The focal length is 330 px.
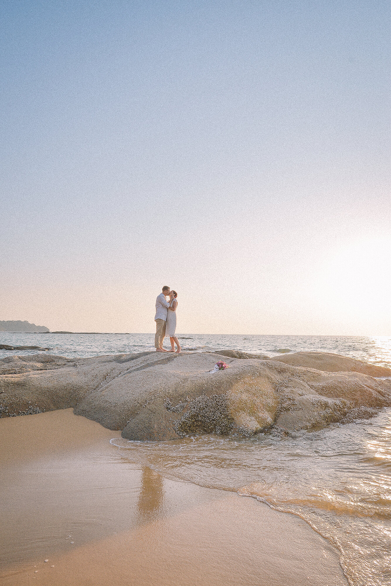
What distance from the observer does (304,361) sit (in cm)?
865

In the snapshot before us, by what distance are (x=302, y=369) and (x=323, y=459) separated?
8.99 ft

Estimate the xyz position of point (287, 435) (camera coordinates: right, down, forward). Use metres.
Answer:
(1.20, 1.86, 4.27)

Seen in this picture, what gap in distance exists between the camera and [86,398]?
213 inches

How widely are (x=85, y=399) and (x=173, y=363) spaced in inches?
66.2

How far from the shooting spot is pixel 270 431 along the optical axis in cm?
434

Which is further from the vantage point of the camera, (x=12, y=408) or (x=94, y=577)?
(x=12, y=408)

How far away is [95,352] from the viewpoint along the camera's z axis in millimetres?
19703

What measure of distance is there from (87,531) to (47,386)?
12.8 ft

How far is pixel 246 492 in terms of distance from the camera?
2.71 meters

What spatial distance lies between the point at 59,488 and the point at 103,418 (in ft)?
6.70

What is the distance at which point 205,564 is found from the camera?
72.2 inches

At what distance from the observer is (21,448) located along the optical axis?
12.2 ft

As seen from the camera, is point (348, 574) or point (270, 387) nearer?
point (348, 574)

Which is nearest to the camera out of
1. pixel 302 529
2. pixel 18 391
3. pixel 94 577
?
pixel 94 577

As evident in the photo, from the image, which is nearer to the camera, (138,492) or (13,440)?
(138,492)

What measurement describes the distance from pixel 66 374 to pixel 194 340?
45.1m

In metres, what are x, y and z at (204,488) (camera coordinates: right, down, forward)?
(0.07, 1.67, 2.78)

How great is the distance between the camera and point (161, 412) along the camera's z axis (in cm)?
443

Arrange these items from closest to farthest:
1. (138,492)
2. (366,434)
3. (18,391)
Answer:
(138,492), (366,434), (18,391)

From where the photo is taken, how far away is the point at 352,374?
6.63 metres

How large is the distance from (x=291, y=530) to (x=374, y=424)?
3.52 m

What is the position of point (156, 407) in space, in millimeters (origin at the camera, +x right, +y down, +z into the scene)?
(-536, 1575, 4508)
